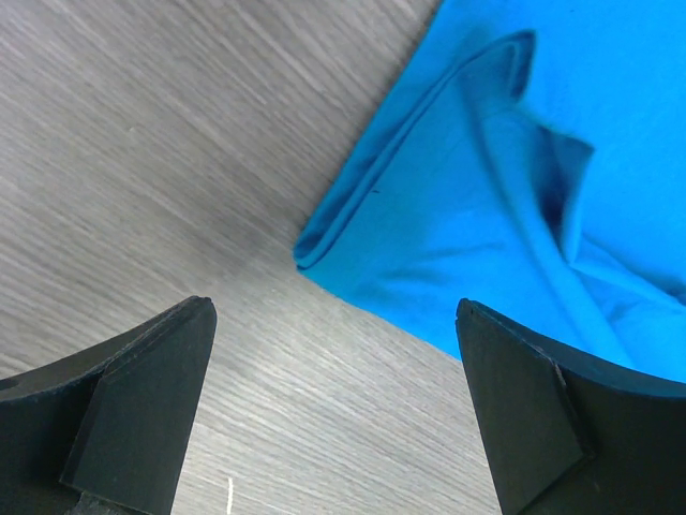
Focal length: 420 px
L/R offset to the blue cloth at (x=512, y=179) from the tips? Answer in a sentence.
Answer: The lateral offset of the blue cloth at (x=512, y=179) from the gripper fingertips is 7.4 cm to the right.
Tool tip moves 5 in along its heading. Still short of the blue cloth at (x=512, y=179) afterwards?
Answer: no
